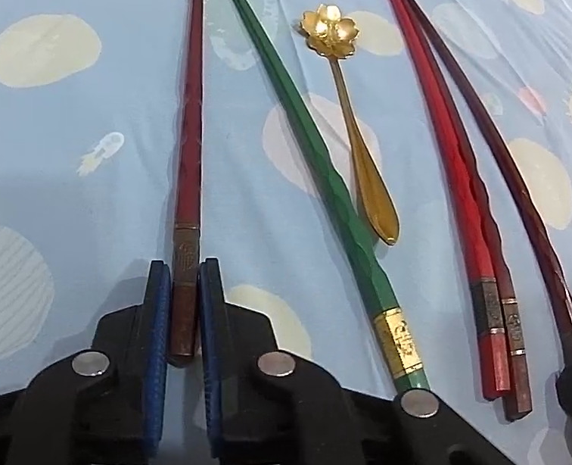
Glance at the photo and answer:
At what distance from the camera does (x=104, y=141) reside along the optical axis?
14.5 cm

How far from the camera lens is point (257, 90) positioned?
0.17 metres

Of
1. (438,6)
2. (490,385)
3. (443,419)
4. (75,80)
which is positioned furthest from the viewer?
(438,6)

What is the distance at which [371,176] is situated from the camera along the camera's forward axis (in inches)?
6.41

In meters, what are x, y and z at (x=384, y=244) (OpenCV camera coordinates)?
(0.033, 0.005, 0.152)

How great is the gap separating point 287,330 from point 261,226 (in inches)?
1.34

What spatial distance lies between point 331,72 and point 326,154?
1.90 inches

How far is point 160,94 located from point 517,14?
0.847 ft

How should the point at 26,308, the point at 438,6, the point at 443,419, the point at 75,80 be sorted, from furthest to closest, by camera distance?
the point at 438,6 > the point at 75,80 > the point at 26,308 > the point at 443,419

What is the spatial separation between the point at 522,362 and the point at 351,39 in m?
0.15

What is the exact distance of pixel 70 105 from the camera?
0.15 meters

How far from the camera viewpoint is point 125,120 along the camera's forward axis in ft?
0.49

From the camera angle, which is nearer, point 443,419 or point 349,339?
point 443,419

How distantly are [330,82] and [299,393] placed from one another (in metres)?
0.14

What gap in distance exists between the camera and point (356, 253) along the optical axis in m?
0.14

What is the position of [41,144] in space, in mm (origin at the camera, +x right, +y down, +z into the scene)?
(-81, -28, 137)

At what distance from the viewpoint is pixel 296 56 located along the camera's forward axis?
189mm

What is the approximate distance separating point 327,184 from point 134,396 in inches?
3.95

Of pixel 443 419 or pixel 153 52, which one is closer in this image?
pixel 443 419

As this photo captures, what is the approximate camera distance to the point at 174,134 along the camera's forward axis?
153 mm

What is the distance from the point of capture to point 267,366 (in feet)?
0.27

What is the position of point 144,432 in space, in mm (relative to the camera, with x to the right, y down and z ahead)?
(-21, 33, 67)

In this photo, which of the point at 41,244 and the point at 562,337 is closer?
the point at 41,244
